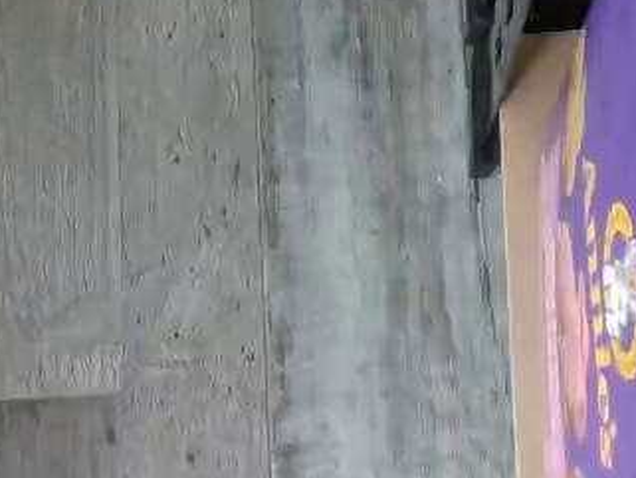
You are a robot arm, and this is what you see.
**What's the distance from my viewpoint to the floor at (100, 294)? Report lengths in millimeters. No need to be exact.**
Around 476 mm.

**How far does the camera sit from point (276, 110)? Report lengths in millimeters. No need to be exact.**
Around 487 mm.

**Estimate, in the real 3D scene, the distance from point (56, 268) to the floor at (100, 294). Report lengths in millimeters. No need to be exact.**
Around 21 mm.

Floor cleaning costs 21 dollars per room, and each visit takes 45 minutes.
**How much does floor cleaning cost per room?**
21 dollars

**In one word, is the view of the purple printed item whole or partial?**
Partial

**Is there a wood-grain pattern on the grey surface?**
Yes, it has wood grain.

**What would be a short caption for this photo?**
Purple box beside grey wood-look planks

